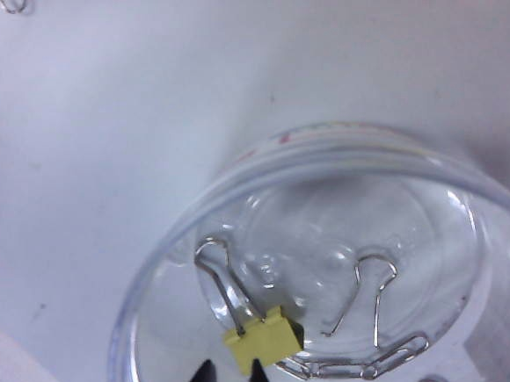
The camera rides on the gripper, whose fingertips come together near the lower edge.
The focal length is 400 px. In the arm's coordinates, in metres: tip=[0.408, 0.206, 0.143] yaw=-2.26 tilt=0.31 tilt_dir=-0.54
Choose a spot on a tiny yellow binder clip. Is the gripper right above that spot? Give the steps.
Tiny yellow binder clip: at (270, 337)
Spot straight below the gripper: (257, 276)
Error right in the picture: about 0.006 m
Error up in the picture: about -0.017 m
Picture right, in the arm's axes = (cos(yaw), sin(yaw)) = (cos(-2.26), sin(-2.26)) = (-0.636, -0.772)
Picture up, in the arm's axes = (-sin(yaw), cos(yaw)) = (0.772, -0.636)
Move = error right * picture right + error up * picture up = 0.006 * (-0.636, -0.772) + (-0.017) * (0.772, -0.636) = (-0.017, 0.006) m
Target = tip + move = (0.408, 0.206) + (-0.017, 0.006) = (0.391, 0.212) m
Distance to move = sqrt((-0.017)^2 + 0.006^2) = 0.018 m
Lined up (within 0.02 m)? 0.018 < 0.02, so yes
